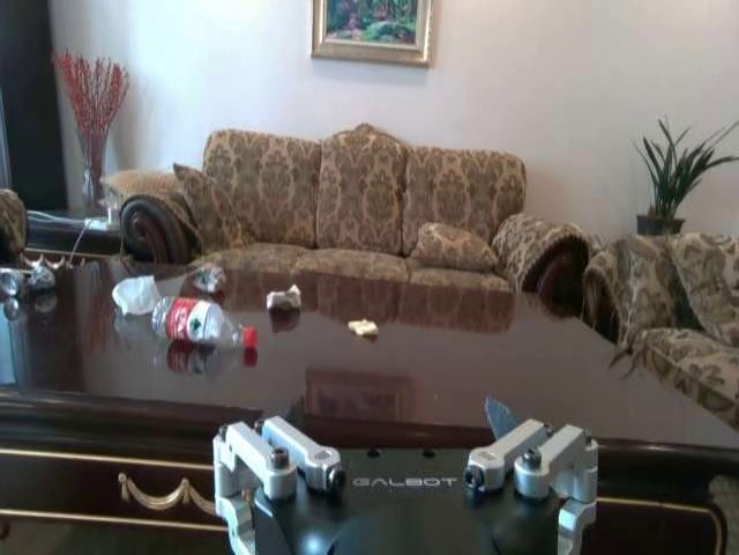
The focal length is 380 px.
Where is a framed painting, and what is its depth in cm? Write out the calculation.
Location: (388, 31)
Opposite edges: (313, 30), (430, 33)
Span in pixels = √((430 − 313)² + (33 − 30)²) = 117 px
Physical span ≈ 77.1 cm
Depth = focal length × physical span / span in pixels = 380 × 77.1 / 117 = 250.4 cm
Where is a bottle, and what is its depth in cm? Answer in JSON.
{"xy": [193, 320], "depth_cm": 77.0}
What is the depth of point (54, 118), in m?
2.574
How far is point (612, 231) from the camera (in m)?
2.538
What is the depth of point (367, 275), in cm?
175.0
